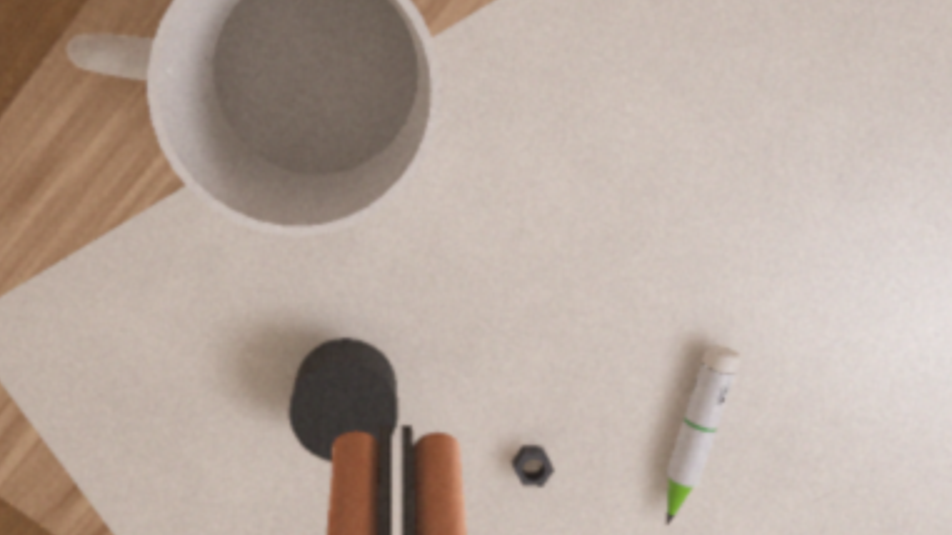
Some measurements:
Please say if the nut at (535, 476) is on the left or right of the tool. right
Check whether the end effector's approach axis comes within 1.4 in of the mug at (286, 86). no
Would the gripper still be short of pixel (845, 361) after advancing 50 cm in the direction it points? no
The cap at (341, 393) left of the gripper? yes
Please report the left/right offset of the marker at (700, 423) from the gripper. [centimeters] right 13.2 cm
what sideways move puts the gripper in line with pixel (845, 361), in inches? right 7.9 in
